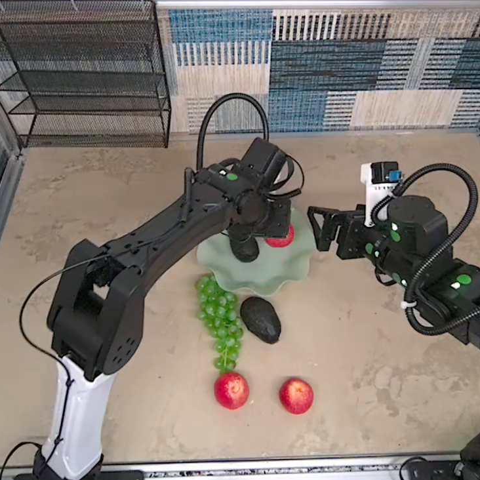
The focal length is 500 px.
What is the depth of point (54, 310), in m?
0.55
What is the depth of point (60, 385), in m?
0.58
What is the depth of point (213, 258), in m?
0.98
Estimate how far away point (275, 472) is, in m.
0.78
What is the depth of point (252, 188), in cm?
68.7
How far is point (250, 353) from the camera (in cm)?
89.3
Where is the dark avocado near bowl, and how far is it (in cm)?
(259, 315), 88.5 cm
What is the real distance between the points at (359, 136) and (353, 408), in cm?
65.2
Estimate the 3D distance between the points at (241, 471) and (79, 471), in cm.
27.4
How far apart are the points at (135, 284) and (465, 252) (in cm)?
77.8
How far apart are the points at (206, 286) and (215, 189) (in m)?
0.31
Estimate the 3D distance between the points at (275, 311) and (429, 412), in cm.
30.0
